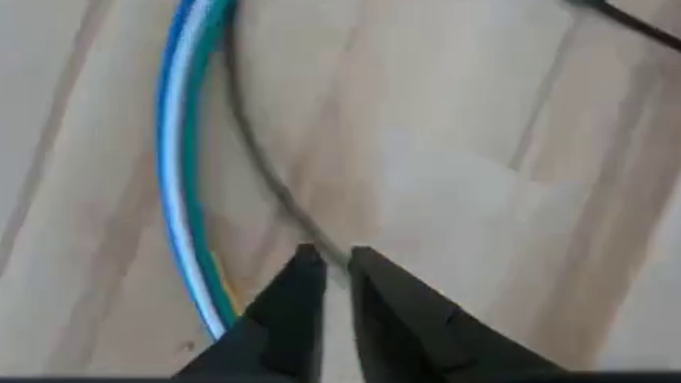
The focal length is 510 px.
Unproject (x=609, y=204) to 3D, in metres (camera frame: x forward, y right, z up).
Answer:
(0.199, 0.100, -0.005)

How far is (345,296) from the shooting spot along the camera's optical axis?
7.65 inches

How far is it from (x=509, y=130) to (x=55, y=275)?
0.182 m

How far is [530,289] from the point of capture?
0.199m

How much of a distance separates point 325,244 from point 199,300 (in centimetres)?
5.1

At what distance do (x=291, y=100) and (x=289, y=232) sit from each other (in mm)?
49

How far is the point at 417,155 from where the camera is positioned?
0.632 feet

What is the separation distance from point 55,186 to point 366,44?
13.0 centimetres

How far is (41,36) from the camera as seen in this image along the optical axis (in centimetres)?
17.9

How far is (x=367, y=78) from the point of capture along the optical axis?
0.621 feet

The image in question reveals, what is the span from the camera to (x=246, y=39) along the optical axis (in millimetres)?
185

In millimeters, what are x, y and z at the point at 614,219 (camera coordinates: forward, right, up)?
(199, 102, -10)

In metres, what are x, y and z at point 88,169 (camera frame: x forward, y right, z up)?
(0.184, -0.096, 0.008)

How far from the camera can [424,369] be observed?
0.220 feet

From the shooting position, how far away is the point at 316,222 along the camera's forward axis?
0.628 feet

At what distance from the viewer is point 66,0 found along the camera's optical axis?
0.588ft

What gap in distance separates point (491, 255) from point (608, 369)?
63mm

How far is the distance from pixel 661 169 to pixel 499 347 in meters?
0.169
